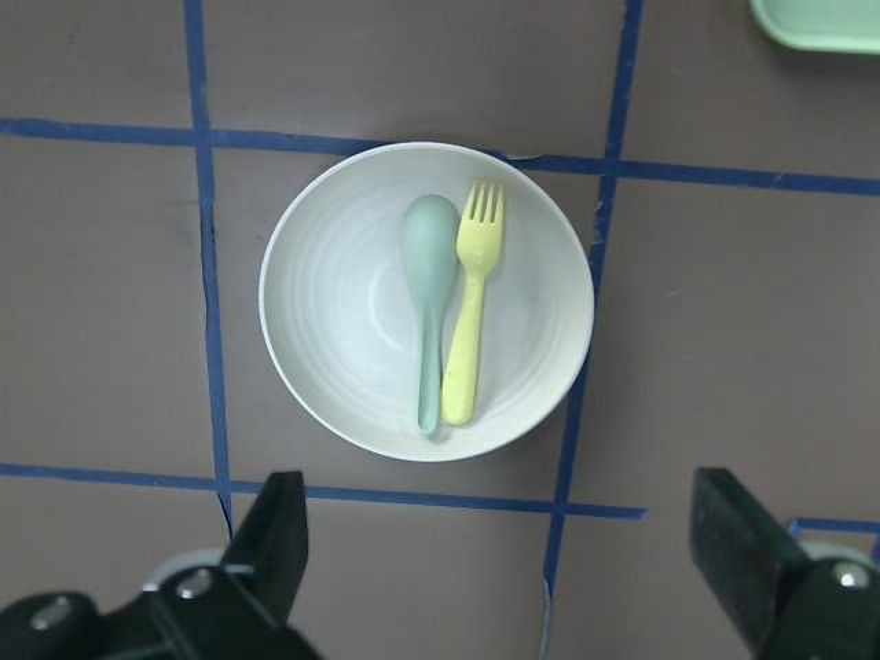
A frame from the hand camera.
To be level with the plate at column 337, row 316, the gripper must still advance 25 cm.
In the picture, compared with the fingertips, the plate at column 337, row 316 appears higher.
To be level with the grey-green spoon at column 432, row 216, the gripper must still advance 24 cm.
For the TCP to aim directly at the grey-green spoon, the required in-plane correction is 3 cm left and 6 cm up.
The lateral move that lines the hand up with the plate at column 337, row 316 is 9 cm left.
